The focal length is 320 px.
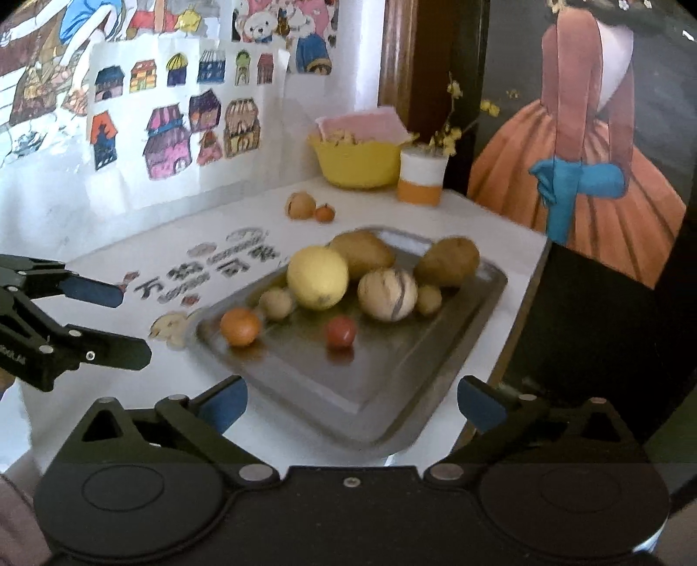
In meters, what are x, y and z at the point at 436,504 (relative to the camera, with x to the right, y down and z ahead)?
(0.014, 0.034, 0.046)

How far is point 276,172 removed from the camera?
1.923ft

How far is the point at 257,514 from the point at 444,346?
0.782 feet

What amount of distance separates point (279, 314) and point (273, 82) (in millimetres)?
461

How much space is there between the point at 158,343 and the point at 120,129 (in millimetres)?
315

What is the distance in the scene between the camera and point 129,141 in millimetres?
334

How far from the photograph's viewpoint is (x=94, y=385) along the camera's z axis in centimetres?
19.5

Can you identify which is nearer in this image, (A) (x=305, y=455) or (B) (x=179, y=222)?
(A) (x=305, y=455)

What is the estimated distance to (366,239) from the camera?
12.56 inches

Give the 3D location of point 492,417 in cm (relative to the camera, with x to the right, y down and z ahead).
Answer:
(4.4, 3.7, 9.1)

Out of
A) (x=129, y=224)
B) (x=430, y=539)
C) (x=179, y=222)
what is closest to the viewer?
(x=430, y=539)

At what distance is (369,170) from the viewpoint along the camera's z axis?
1.803 ft

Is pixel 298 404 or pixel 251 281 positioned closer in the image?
pixel 298 404

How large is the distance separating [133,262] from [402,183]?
17.44 inches

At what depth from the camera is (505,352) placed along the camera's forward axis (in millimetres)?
265

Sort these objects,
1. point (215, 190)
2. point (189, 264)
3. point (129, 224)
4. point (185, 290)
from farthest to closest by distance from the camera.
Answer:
point (215, 190)
point (129, 224)
point (189, 264)
point (185, 290)

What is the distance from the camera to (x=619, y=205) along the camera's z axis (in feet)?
1.828

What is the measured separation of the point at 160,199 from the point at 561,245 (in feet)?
2.881

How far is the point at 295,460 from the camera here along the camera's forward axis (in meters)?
0.175

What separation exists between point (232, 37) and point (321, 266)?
1.431 feet

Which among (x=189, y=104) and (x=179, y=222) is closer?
(x=189, y=104)

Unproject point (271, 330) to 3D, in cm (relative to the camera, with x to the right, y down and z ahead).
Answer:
(-6.9, 2.5, 27.3)

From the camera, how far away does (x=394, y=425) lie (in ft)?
0.641
